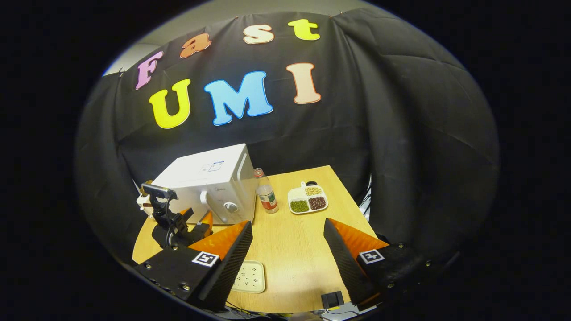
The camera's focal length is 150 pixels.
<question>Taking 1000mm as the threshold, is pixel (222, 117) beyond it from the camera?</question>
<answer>no</answer>
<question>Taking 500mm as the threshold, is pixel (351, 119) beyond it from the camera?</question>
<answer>yes</answer>
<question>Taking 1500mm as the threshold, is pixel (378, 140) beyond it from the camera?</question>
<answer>no</answer>
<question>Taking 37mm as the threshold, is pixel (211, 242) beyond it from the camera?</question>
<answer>yes</answer>
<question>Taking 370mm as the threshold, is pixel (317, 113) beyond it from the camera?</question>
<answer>yes</answer>
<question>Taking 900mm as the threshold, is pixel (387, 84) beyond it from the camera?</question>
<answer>no</answer>
